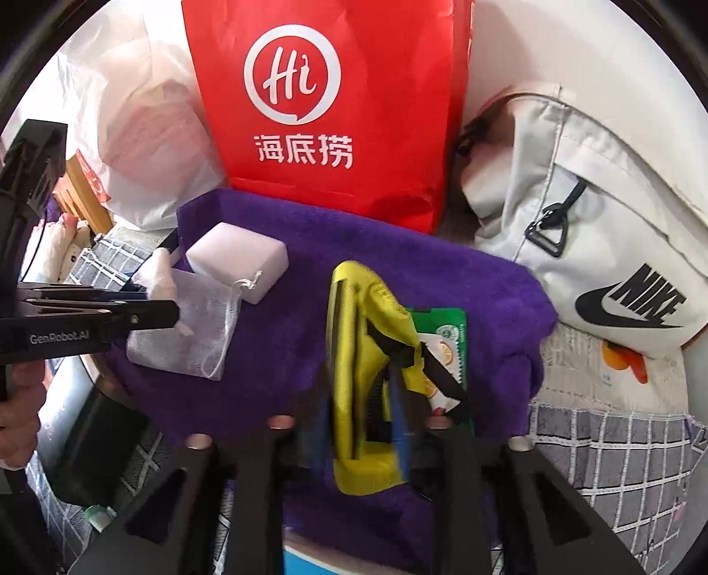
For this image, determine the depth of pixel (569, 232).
about 149 mm
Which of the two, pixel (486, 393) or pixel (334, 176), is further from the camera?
pixel (334, 176)
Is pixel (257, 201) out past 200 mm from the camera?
yes
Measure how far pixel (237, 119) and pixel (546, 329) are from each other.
about 297 mm
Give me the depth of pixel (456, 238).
about 258 mm
